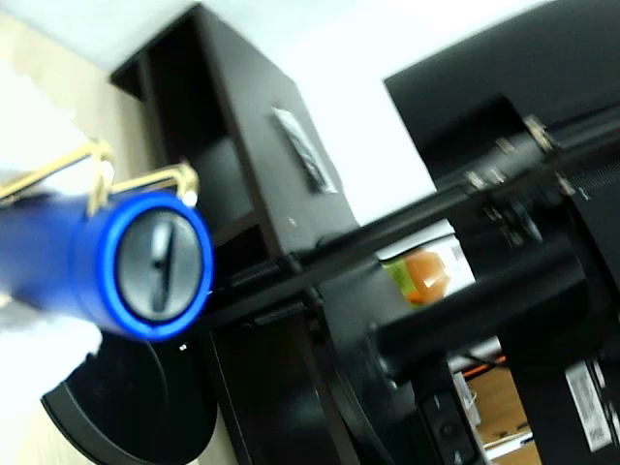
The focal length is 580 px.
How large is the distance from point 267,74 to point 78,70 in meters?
0.191

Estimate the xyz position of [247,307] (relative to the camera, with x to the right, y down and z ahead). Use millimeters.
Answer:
(-55, 38, 352)

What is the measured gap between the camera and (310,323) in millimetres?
342

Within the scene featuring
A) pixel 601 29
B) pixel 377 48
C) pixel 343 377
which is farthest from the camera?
pixel 377 48

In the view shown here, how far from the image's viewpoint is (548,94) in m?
0.468

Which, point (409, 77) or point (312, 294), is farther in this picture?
point (409, 77)

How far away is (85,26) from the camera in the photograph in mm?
463

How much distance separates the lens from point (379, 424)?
323mm

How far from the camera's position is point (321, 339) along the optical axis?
0.335 meters

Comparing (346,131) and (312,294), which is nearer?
(312,294)

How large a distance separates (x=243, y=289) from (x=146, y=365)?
3.43 inches

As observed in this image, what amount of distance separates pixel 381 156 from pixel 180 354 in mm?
296

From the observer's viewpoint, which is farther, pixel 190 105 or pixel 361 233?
pixel 190 105

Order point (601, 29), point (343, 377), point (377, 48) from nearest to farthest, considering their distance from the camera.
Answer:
point (343, 377)
point (601, 29)
point (377, 48)

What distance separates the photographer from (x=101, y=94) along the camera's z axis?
0.495 metres

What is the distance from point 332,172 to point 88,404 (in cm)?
35.0

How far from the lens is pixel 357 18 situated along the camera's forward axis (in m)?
0.563

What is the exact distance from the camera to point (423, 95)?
0.556 meters

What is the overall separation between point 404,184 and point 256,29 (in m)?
0.217

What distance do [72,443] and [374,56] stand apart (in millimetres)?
500

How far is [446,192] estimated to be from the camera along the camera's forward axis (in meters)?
0.326

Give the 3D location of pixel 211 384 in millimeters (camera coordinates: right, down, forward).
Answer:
(-95, 105, 420)

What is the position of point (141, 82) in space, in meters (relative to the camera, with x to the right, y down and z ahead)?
(-0.188, -0.158, 0.509)
